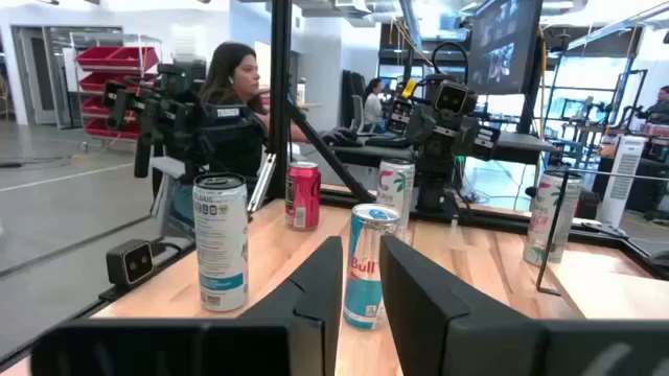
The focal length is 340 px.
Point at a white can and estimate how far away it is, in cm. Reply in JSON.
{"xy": [393, 189], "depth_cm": 53.7}
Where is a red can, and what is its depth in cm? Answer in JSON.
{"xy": [303, 179], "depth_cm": 59.7}
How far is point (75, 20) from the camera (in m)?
3.767
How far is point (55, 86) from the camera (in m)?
4.004
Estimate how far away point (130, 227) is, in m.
2.512
